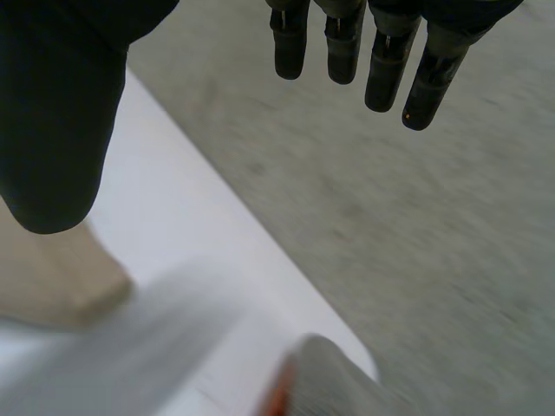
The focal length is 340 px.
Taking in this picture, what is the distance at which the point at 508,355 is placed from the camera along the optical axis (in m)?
0.60

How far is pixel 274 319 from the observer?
490mm

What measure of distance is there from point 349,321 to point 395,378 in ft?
0.47

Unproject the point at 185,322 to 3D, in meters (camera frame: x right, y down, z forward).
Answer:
(-0.094, 0.124, 0.360)

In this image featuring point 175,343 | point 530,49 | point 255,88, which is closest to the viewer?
point 175,343

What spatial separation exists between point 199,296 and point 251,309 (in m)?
0.09

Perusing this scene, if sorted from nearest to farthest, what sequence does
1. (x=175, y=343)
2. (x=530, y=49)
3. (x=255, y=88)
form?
1. (x=175, y=343)
2. (x=530, y=49)
3. (x=255, y=88)

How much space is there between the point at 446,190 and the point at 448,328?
25.5cm

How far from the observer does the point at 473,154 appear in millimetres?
567

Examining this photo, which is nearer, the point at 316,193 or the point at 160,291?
the point at 160,291

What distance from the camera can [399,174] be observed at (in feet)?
1.99

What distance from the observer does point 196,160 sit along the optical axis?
66.8cm

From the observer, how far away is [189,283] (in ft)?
1.33

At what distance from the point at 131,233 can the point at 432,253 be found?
1.644ft

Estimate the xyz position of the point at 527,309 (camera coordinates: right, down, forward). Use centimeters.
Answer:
(43.3, 17.9, 57.8)

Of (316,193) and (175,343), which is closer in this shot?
(175,343)

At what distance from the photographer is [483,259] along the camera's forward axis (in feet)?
1.92

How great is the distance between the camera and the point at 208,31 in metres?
0.67

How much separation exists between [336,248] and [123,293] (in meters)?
0.43

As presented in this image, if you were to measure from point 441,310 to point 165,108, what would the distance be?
0.68m

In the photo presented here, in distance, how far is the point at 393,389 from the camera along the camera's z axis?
0.67m

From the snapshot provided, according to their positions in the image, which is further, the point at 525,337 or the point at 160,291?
the point at 525,337

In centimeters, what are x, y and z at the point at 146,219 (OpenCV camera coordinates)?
(-16.0, 1.8, 42.6)
